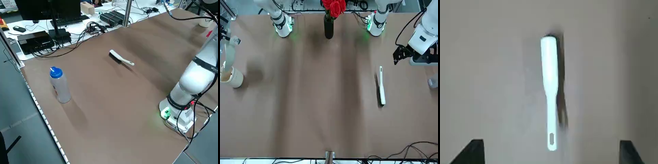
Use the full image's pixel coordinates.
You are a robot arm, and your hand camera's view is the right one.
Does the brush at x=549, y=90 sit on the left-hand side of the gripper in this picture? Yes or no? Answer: Yes
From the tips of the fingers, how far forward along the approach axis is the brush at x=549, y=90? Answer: 40.8 centimeters
